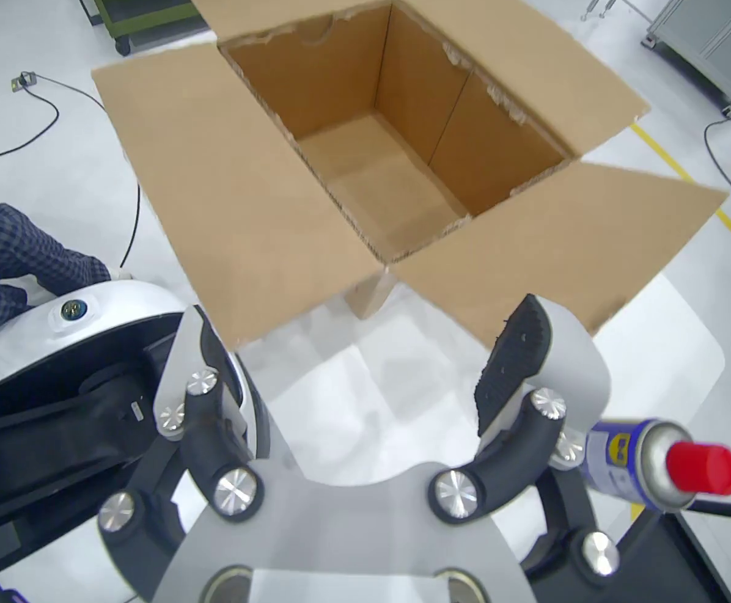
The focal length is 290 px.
Depth estimate for point (376, 383), please. 349 mm
Do you think point (127, 475) or point (633, 84) is closer to the camera? Point (127, 475)
I need to know which of point (112, 478) and point (475, 29) is farther from the camera. Point (112, 478)
Give me the range from the camera to point (577, 95). 282 mm
Roughly how far is point (226, 2) from point (633, 84) in the actual scene? 2886 mm
how far away is point (577, 95) from point (475, 29) 140 mm
